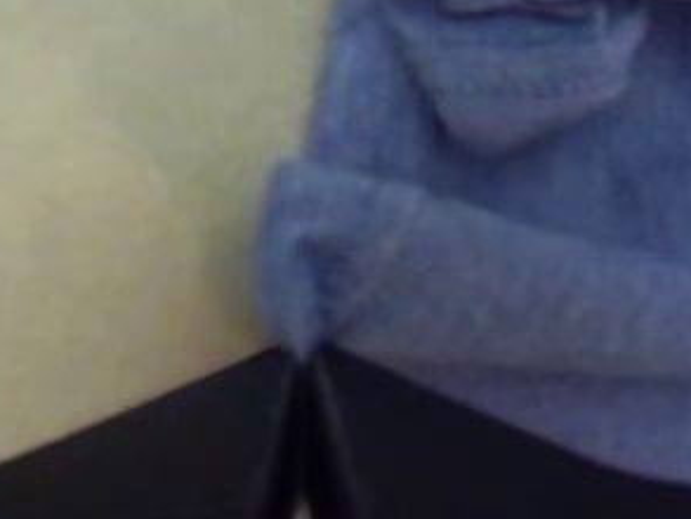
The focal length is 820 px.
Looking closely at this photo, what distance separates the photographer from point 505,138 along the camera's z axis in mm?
123

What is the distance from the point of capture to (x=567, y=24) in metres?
0.120

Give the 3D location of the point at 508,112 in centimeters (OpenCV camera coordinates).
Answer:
(2.5, -2.2, 12.0)

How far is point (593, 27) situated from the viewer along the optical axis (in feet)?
0.392

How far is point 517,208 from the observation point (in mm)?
127

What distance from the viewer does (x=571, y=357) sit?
0.128 m

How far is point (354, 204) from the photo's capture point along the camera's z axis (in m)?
0.120

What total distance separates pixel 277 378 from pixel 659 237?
0.073 metres

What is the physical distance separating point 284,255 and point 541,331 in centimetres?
4.2

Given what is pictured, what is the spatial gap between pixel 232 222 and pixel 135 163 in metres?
0.018

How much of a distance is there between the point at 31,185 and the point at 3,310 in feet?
0.068

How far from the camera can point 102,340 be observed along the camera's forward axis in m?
0.125

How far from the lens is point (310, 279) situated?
4.83 inches

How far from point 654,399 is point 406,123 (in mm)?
65

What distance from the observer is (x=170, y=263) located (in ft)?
0.416

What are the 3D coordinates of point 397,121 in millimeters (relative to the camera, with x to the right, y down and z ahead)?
(8, -21, 124)

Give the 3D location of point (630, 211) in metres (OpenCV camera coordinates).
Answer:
(0.048, -0.007, 0.130)
